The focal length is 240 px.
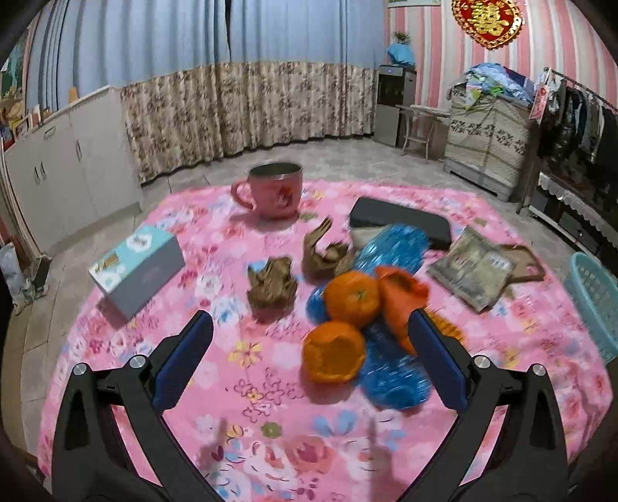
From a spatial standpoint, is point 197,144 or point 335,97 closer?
point 197,144

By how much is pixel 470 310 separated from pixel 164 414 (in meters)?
0.310

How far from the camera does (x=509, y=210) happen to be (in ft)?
4.702

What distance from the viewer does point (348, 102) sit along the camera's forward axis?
2448 mm

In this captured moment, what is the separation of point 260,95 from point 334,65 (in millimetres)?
938

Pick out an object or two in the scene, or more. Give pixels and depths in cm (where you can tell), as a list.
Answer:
- pink mug [276, 189]: 31.1 cm
- tissue box [135, 267]: 20.1 cm
- black case [403, 219]
- grey booklet [475, 267]: 24.3 cm
- pink floral tablecloth [240, 386]: 15.9 cm

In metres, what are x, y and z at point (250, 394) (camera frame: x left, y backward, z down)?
(0.045, -0.154, 0.115)

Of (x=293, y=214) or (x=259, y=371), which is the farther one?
(x=293, y=214)

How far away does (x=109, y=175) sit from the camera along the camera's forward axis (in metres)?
1.129

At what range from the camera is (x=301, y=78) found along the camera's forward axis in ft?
6.755

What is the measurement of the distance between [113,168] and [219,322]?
164.0cm

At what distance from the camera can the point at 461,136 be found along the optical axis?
5.493 ft

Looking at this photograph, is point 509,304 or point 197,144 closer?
point 509,304

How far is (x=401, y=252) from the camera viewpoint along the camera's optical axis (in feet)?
0.713

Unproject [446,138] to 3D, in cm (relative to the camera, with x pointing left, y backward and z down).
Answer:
(-149.1, -208.7, -116.6)

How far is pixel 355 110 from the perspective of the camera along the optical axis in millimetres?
2557

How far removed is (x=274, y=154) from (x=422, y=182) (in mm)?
1375

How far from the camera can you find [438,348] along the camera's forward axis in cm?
7.6
